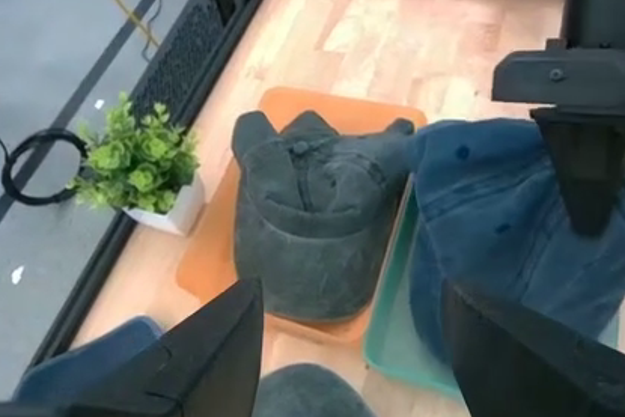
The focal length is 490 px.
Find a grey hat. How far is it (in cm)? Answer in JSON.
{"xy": [321, 178], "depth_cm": 49.0}
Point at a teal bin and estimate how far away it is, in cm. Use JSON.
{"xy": [395, 354], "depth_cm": 46.1}
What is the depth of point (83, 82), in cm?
208.4
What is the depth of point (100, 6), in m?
2.355
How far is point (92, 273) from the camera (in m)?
0.539
